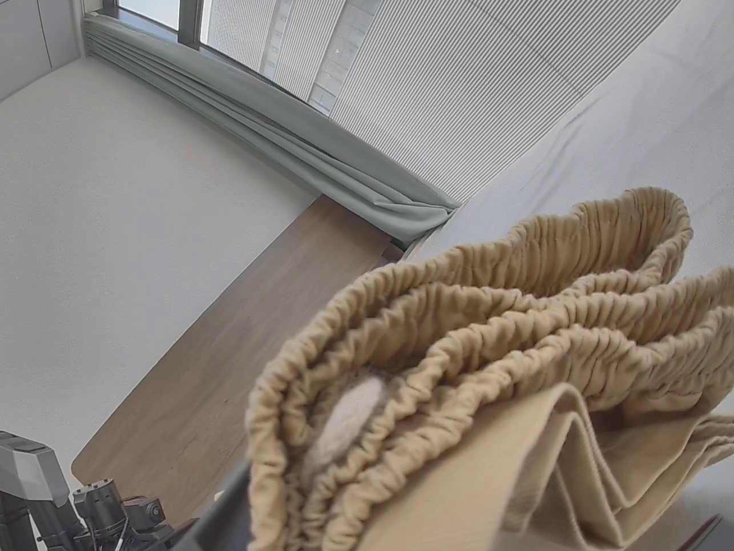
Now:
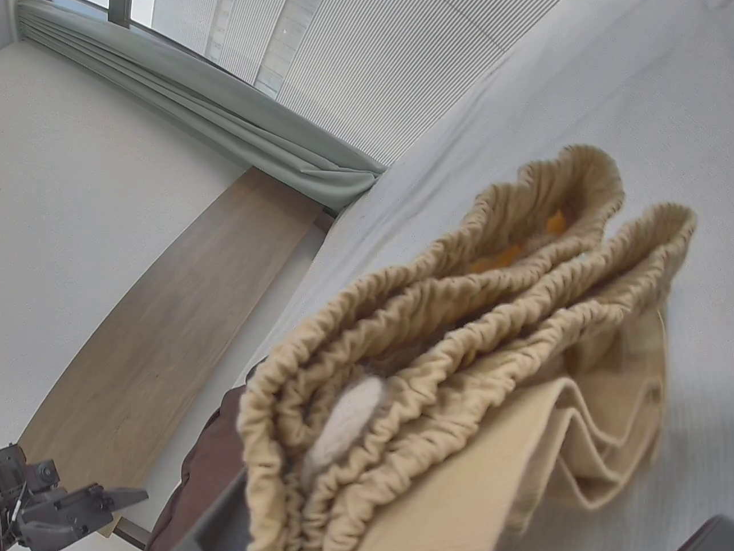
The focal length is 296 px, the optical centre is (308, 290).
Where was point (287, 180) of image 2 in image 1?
[359, 211]
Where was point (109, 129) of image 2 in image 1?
[180, 150]
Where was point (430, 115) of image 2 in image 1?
[505, 152]
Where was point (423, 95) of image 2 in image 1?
[499, 132]
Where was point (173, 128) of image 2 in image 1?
[243, 152]
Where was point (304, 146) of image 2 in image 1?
[377, 178]
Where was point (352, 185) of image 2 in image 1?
[424, 220]
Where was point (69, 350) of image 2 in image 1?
[139, 369]
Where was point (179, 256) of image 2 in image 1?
[252, 282]
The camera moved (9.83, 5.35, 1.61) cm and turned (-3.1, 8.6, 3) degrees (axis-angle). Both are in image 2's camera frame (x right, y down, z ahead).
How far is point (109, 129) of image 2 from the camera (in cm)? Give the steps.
In image 1: (180, 150)
Lens distortion: too large to triangulate
Estimated depth: about 112.2 cm
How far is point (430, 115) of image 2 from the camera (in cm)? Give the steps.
In image 1: (505, 152)
Lens distortion: too large to triangulate
Estimated depth: about 91.1 cm
